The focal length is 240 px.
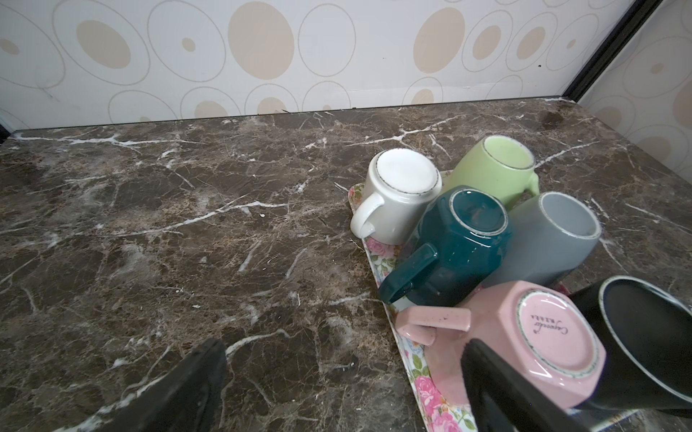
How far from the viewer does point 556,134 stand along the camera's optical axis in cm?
49.5

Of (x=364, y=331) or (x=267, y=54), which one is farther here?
(x=267, y=54)

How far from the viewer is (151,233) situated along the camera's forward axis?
292 mm

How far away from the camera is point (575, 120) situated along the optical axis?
0.54 m

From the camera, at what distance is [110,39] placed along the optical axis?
35.1 centimetres

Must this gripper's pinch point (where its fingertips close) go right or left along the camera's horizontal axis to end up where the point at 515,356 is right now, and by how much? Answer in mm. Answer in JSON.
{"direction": "right", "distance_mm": 103}

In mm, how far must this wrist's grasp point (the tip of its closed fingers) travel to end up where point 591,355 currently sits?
155

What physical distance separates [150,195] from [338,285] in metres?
0.28

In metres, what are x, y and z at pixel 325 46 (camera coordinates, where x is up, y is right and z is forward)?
(0.283, -0.031, 0.432)

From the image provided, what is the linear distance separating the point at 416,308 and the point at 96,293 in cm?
31.8

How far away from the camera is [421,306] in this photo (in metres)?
0.20

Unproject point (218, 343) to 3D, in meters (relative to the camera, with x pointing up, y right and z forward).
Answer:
(-0.045, -0.047, 0.092)

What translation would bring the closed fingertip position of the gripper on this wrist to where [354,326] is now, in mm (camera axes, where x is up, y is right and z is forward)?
(-56, 12, 156)

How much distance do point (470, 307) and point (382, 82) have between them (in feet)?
1.51

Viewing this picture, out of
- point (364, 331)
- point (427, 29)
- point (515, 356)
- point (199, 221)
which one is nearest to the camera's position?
point (515, 356)

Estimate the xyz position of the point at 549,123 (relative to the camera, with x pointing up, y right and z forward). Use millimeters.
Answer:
(186, 441, 518)

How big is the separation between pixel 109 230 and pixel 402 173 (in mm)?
350

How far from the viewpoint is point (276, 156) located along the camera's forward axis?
388 millimetres

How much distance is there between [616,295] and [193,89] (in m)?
0.59

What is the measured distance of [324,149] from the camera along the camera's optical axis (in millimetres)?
407

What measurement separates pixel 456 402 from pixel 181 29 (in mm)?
558

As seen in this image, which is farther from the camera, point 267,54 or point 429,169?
point 267,54

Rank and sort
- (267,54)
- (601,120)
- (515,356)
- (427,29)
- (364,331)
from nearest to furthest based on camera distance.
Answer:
(515,356) → (364,331) → (267,54) → (427,29) → (601,120)

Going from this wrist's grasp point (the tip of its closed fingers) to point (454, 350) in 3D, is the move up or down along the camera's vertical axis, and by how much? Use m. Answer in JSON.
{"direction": "down", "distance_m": 0.046}

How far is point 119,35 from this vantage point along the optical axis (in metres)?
0.35

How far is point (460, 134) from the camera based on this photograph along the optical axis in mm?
467

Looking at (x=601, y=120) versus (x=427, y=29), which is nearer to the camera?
(x=427, y=29)
